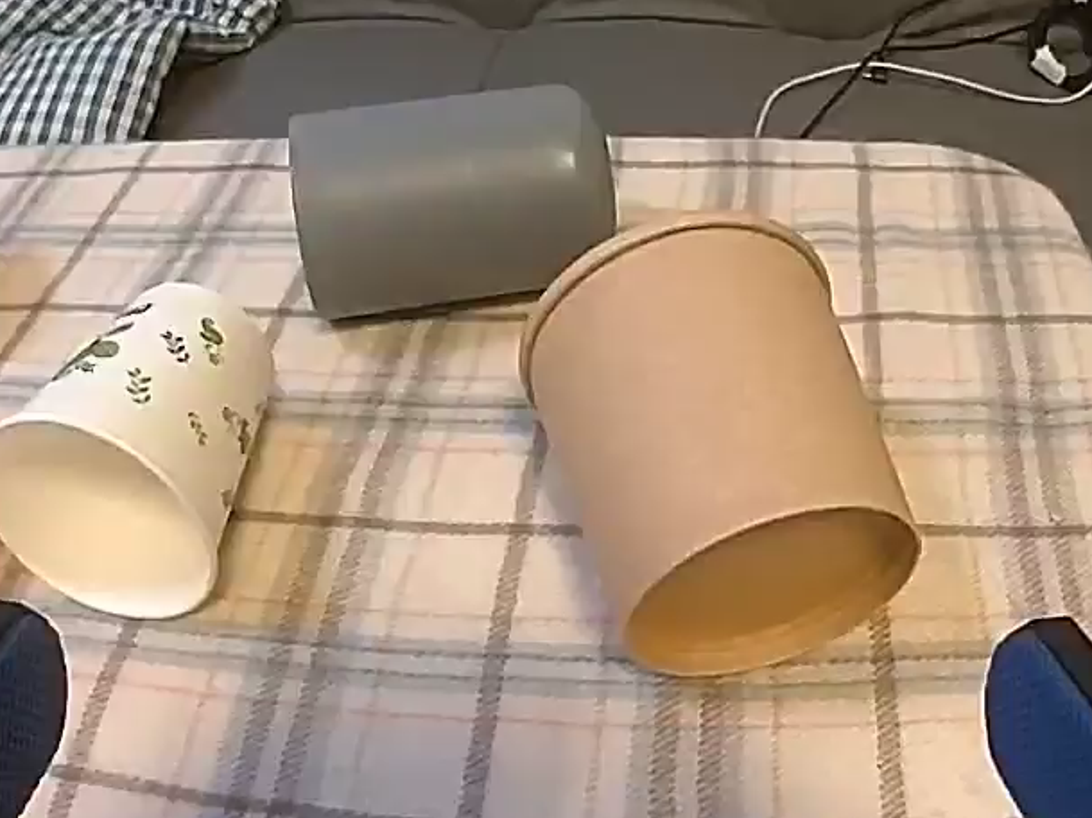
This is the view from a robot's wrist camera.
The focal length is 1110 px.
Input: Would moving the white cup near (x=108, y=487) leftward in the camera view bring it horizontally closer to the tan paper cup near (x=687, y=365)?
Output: no
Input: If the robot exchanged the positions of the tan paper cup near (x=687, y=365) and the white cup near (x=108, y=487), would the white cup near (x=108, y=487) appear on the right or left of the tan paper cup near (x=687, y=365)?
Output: right
